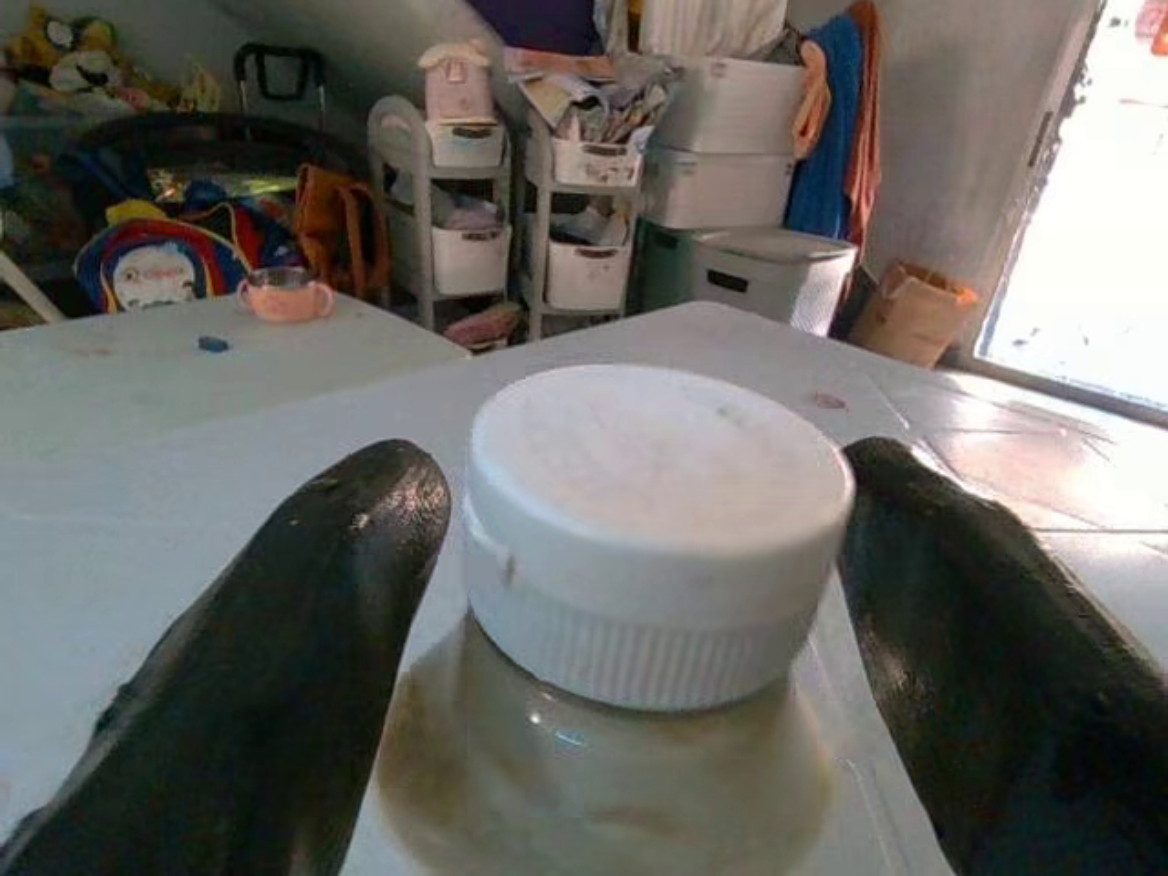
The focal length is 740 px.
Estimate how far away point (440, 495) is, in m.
0.096
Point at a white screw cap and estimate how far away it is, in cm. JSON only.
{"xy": [654, 521], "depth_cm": 6.2}
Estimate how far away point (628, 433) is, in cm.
7.7
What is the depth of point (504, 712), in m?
0.070
